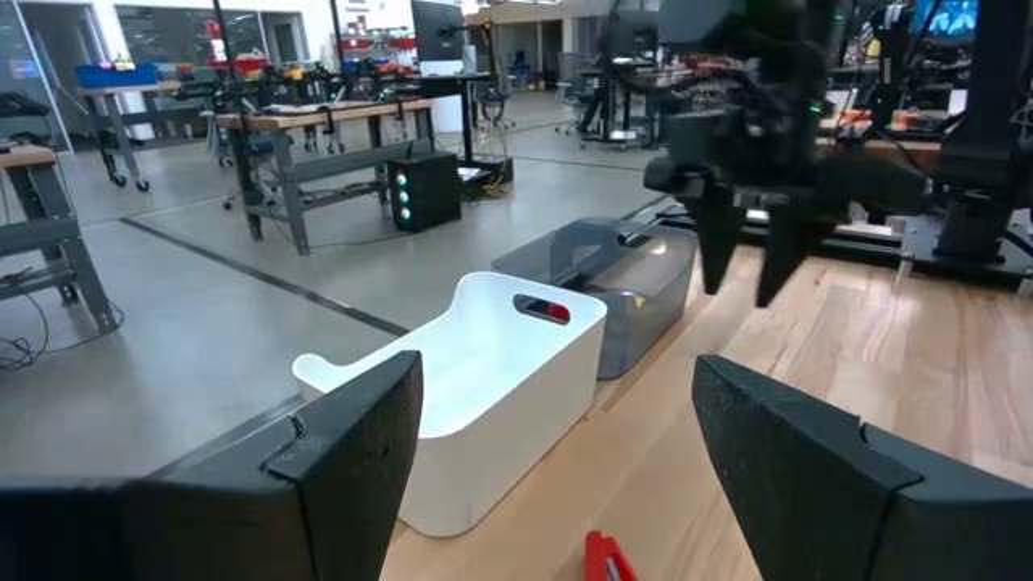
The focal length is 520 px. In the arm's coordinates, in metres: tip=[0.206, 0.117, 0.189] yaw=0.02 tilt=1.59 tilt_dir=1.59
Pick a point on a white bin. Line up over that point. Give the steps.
White bin: at (510, 362)
Going straight down, the gripper lands: below the image
Gap right in the image ≈ -0.021 m
Gap up in the image ≈ 0.313 m
Image right, in the arm's axes = (cos(yaw), sin(yaw)) = (cos(0.02), sin(0.02)) = (1.000, 0.020)
Image up, in the arm's axes = (-sin(yaw), cos(yaw)) = (-0.020, 1.000)
Move = gap right · image right + gap up · image up = -0.021 · (1.000, 0.020) + 0.313 · (-0.020, 1.000) = (-0.027, 0.313) m
Target = tip + move = (0.206, 0.117) + (-0.027, 0.313) = (0.179, 0.430) m
Length of the move = √((-0.027)² + 0.313²) = 0.314 m
Lined up before the move (within 0.02 m)? 0.314 ≥ 0.02, so no
